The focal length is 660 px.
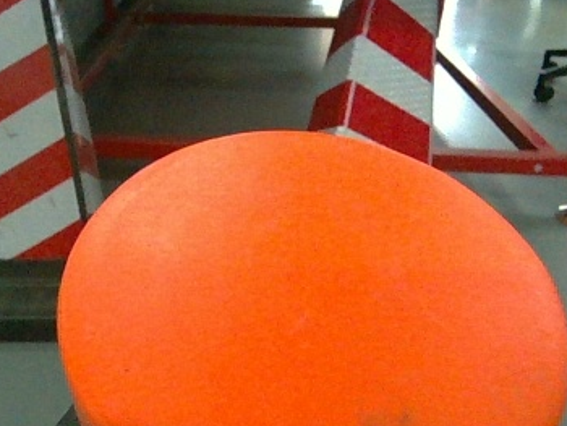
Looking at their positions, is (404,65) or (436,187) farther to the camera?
(404,65)

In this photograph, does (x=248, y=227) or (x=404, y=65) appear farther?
(x=404, y=65)

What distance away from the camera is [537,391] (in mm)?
63

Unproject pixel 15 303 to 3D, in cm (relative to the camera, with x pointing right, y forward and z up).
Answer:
(-41.3, 96.6, -14.0)

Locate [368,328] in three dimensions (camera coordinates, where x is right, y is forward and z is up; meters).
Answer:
(0.008, 0.061, -0.011)

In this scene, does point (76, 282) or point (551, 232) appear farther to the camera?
point (551, 232)

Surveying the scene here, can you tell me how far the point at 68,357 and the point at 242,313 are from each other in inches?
0.66

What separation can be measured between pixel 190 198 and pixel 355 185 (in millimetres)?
17

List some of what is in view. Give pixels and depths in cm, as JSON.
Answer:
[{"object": "capacitor", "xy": [313, 332], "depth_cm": 6.0}]

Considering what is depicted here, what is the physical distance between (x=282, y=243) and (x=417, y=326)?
15mm

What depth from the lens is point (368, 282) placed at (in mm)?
63

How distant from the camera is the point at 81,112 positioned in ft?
3.34

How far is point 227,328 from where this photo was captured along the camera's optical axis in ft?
0.20

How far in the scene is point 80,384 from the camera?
0.06 metres

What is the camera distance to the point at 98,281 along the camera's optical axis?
63 mm

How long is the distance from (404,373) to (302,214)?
1.8 cm

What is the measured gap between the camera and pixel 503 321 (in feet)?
0.21

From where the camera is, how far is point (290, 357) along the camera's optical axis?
5.9 cm
